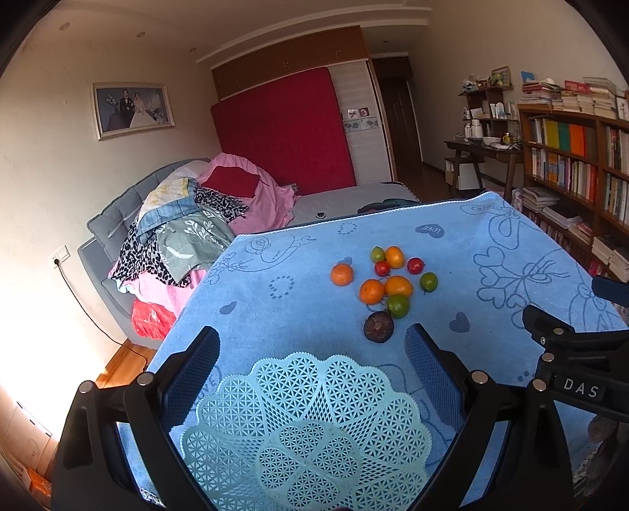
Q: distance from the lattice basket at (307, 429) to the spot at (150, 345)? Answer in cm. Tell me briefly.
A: The distance is about 167.4 centimeters.
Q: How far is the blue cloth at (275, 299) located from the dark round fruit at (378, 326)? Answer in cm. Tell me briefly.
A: roughly 19.4 centimeters
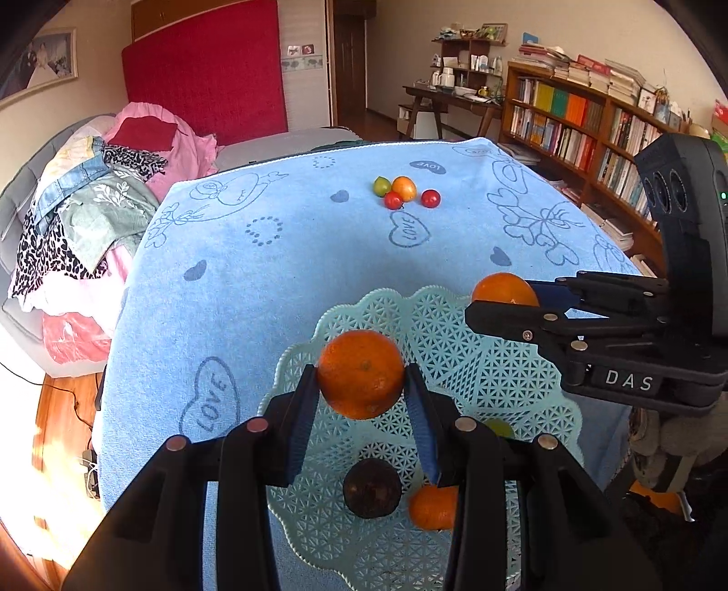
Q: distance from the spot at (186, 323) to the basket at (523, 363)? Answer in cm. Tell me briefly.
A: The distance is about 31.3 centimeters.
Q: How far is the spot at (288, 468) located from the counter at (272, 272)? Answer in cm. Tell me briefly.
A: roughly 25.7 centimeters
